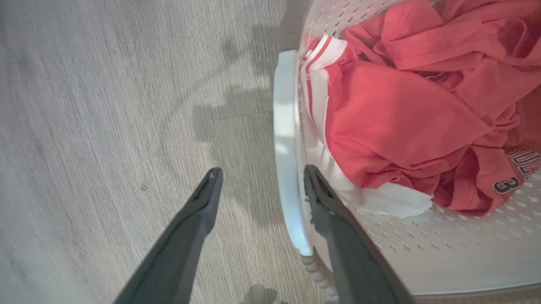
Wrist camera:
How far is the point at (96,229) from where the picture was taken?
32.4 centimeters
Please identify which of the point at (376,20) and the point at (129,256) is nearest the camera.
The point at (376,20)
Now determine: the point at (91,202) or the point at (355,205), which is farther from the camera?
The point at (91,202)
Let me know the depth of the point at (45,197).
31.5 centimeters
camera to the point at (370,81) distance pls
18.3 centimeters
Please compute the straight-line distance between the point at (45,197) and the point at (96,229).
9.7 centimeters
